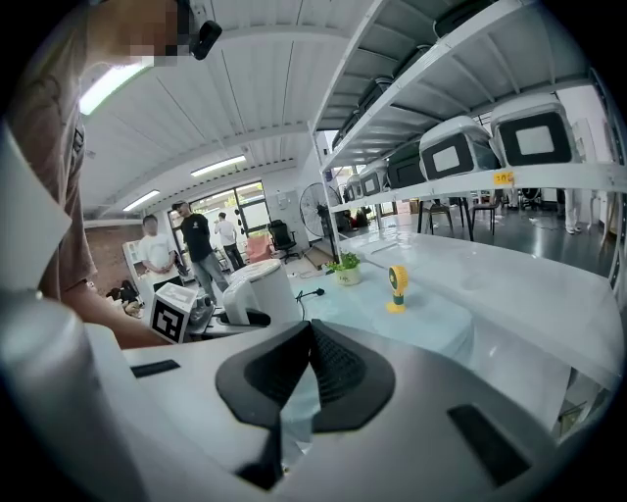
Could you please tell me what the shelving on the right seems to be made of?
It seems to be made of painted metal.

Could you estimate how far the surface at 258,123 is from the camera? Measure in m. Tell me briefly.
The surface at 258,123 sits about 2.11 m away.

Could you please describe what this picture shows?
A fisheye view over a gripper's dark jaws shows a workshop-like room with a pale table holding a white kettle, a small potted plant and a yellow object, shelves of white and black cases on the right, and several people on the left.

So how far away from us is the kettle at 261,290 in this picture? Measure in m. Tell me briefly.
Depth: 0.30 m.

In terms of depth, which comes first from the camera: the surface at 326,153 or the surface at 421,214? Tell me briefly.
Going with the surface at 421,214.

